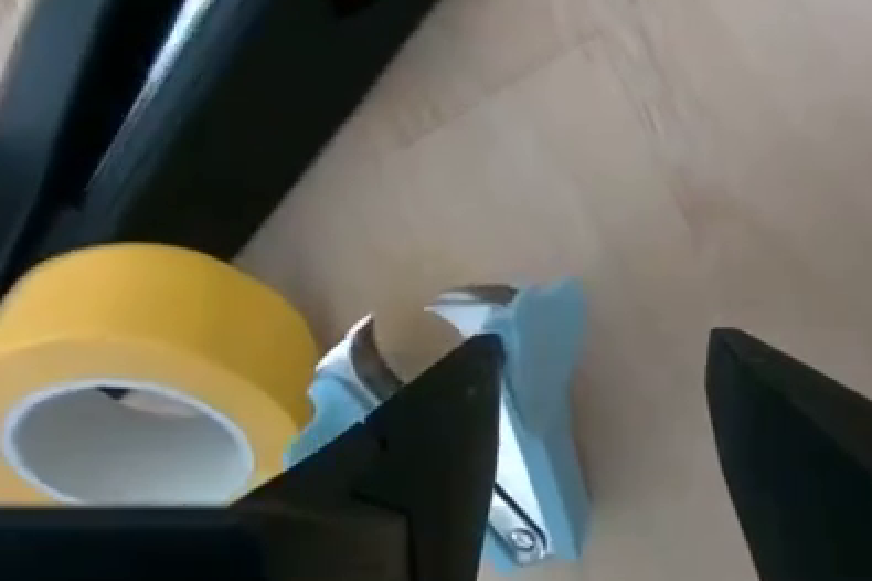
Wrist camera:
Do I correct left or right to get aligned with the yellow tape roll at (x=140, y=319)? -> left
Along the gripper's forward direction, how far do the fingertips have left to the yellow tape roll? -> 0.01 m
